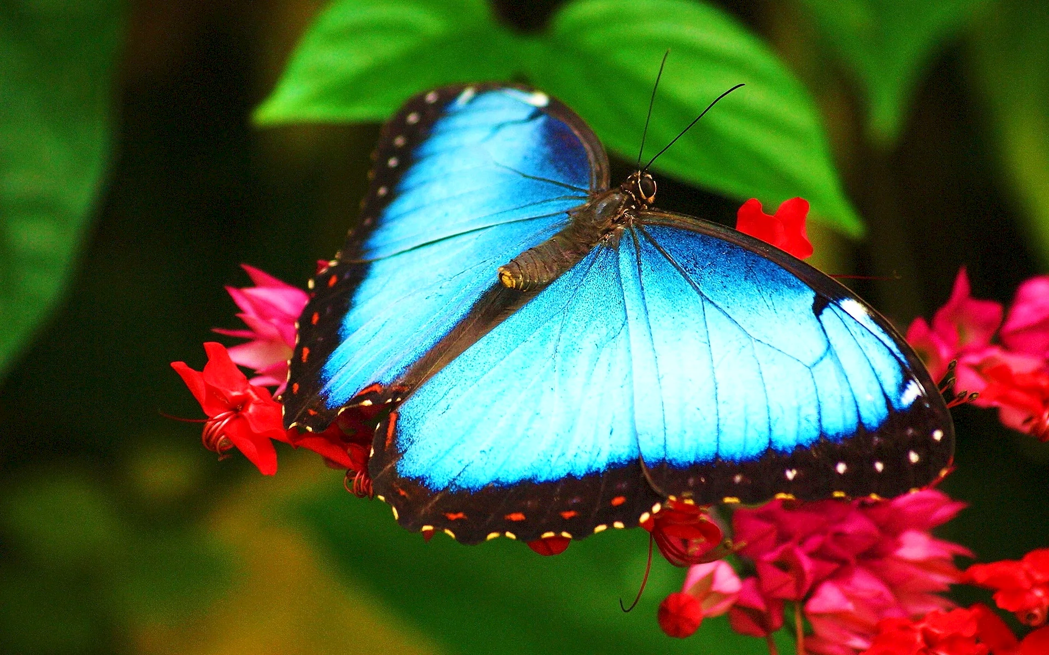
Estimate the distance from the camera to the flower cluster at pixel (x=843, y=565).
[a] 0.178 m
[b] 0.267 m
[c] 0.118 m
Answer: b
